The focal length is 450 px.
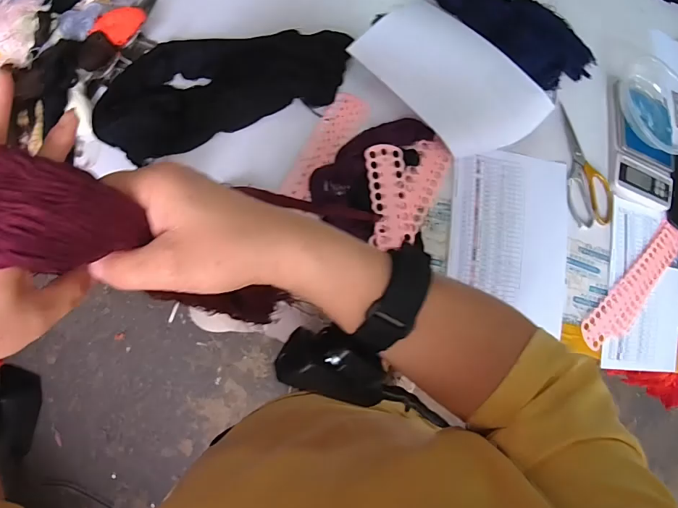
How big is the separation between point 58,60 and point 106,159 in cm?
18.4

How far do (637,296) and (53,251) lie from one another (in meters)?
0.839

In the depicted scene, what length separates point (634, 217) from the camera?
2.273ft

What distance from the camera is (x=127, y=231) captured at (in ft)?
0.643

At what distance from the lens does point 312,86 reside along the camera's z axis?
2.167ft

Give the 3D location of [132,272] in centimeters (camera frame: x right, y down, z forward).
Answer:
(-9.9, 1.0, 20.0)

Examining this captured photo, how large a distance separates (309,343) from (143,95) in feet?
1.771

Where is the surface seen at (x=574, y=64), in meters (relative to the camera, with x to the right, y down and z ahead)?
(0.475, -0.357, 0.728)

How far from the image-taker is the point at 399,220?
643 mm

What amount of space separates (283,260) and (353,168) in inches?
17.26

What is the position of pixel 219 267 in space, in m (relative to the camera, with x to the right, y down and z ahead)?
(-0.056, 0.007, 0.206)

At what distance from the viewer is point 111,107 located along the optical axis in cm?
58.9

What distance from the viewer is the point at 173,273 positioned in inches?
7.91

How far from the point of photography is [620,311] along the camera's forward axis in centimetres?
66.3

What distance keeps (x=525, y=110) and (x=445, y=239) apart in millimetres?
253

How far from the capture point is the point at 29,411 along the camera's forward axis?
22.5cm

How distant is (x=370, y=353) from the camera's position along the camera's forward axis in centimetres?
25.6
